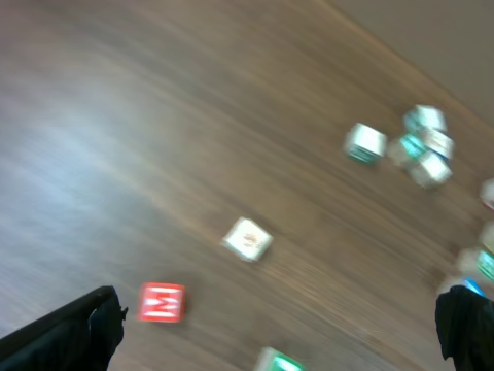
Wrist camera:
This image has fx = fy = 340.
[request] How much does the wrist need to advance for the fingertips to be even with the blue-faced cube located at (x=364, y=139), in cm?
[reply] approx. 31.1 cm
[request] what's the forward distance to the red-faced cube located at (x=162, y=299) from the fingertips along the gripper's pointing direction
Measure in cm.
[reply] approx. 14.0 cm
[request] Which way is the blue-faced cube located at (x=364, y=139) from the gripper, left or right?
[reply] right
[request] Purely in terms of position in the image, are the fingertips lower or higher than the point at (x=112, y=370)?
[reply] higher
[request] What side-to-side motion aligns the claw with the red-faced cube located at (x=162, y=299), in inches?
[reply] left 4.1 in
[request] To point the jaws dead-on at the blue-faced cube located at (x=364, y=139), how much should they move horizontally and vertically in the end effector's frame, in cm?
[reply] right 9.4 cm; down 5.3 cm
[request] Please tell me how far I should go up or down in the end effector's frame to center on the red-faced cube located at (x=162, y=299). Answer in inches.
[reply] down 5.5 in
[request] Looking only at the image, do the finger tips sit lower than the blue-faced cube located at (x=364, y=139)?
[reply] yes
